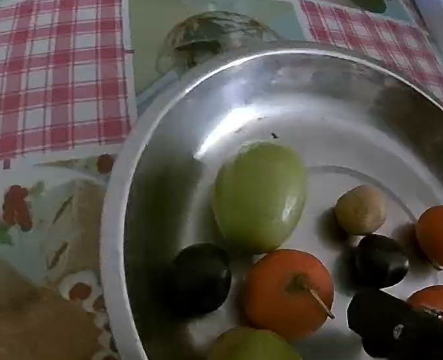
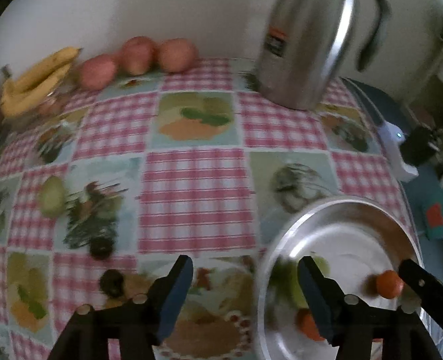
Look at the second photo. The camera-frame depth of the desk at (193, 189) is 224 millimetres.
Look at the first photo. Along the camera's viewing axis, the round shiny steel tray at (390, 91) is 222 millimetres out.
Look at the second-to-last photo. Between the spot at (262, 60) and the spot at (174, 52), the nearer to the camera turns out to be the spot at (262, 60).
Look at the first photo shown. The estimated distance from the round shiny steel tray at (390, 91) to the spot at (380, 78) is 10 millimetres.
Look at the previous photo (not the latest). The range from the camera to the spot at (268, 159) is 163 millimetres.
